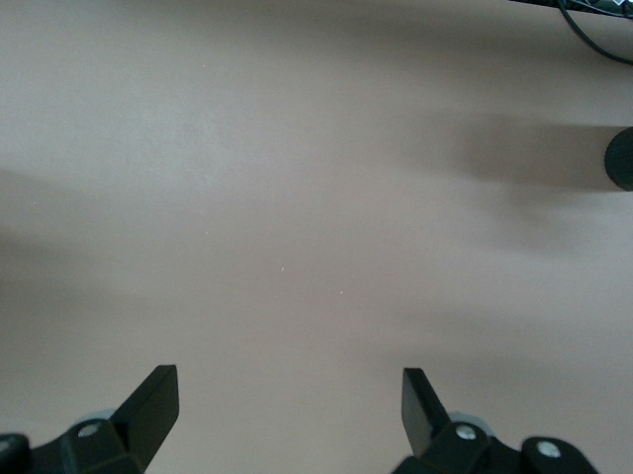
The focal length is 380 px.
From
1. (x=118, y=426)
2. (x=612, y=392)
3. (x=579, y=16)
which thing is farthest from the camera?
(x=612, y=392)

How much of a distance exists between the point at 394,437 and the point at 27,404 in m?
0.61

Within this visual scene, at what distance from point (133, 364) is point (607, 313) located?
0.75m

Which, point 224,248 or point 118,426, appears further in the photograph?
point 224,248

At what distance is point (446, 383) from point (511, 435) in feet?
0.45

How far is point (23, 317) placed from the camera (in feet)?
2.02

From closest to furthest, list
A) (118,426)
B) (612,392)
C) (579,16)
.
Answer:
(118,426) → (579,16) → (612,392)

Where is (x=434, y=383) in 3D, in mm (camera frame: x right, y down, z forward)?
(183, 230, 602)

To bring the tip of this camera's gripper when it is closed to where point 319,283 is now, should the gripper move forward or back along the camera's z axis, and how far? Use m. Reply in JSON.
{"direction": "forward", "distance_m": 0.431}

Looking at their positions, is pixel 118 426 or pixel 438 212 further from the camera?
pixel 438 212

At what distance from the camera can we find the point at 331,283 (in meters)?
0.59

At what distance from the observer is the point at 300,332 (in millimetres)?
603

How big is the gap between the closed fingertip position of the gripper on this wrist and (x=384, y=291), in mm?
444

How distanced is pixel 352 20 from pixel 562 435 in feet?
2.37

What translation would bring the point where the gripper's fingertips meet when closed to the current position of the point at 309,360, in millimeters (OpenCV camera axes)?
(-5, 134, 442)

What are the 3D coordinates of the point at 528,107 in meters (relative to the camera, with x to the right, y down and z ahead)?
(0.311, -0.195, 0.563)

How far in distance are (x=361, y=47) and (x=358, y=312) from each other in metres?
0.40

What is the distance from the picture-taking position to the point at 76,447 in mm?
99

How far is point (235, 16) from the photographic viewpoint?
56.8 cm

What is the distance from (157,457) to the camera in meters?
0.63

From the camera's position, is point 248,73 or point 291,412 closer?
point 248,73

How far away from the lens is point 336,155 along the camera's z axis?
1.898 feet

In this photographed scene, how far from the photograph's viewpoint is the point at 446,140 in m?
0.57

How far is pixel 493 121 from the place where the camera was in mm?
567

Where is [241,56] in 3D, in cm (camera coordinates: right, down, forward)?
(-11.6, -27.4, 57.2)

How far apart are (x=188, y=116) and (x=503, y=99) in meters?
0.47

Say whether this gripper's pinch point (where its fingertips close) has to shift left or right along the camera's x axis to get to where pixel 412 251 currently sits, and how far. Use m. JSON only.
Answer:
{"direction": "right", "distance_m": 0.155}
